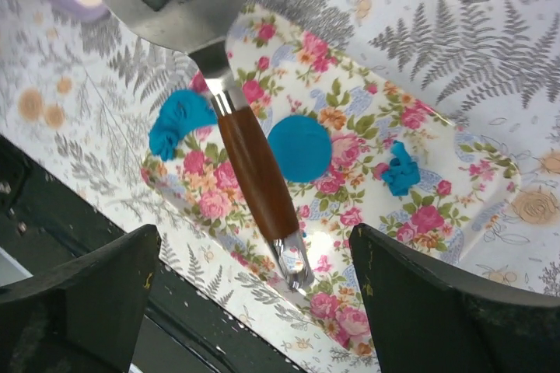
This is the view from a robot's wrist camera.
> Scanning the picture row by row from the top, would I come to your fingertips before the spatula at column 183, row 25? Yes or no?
No.
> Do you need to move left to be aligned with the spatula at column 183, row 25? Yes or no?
yes
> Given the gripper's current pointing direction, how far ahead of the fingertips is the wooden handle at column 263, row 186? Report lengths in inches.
Still 1.5 inches.
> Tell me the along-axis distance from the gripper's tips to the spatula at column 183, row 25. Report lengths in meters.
That'd be 0.100 meters.
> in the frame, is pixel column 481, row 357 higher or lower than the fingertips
Pixel column 481, row 357 is lower in the frame.
